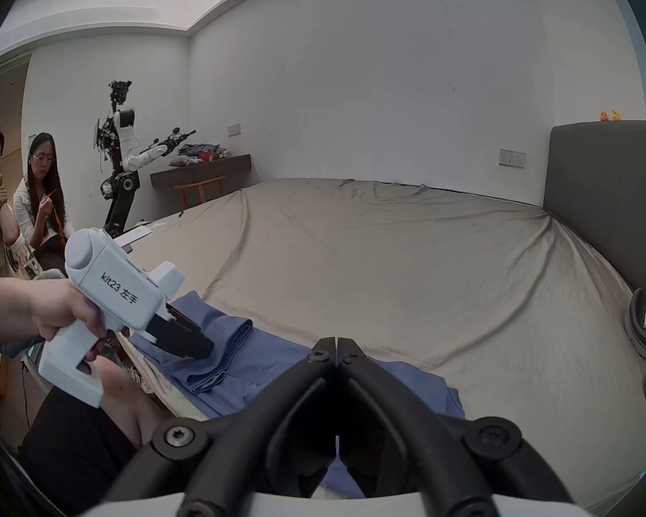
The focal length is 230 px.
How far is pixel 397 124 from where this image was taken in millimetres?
1204

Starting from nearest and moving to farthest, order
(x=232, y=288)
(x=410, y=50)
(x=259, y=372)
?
1. (x=259, y=372)
2. (x=232, y=288)
3. (x=410, y=50)

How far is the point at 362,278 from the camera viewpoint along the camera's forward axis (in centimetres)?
48.2

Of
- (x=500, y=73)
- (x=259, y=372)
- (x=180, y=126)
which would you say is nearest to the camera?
(x=259, y=372)

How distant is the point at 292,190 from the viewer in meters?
1.33

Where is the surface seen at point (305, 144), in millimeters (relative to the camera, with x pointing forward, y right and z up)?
(1558, -136, 843)

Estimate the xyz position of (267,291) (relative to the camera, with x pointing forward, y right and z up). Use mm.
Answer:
(458, -114, -68)

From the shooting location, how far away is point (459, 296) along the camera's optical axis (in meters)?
0.39

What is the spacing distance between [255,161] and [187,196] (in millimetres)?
671

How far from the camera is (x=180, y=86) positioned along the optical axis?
5.640 ft

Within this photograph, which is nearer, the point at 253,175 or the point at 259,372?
the point at 259,372

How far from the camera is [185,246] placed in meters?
0.70

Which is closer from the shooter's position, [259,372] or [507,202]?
[259,372]

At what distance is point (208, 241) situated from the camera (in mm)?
715

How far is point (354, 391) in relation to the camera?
7.2cm

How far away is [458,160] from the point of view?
3.705ft

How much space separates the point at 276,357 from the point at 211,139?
2418 mm

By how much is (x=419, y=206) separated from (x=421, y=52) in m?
1.02

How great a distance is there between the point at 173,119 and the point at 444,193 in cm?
266.7

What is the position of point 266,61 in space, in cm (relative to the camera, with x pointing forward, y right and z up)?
(135.2, -48.5, 156.4)

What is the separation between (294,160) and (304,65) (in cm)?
74.5

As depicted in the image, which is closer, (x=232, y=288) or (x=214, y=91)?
(x=232, y=288)

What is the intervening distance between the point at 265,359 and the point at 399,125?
1.43 metres
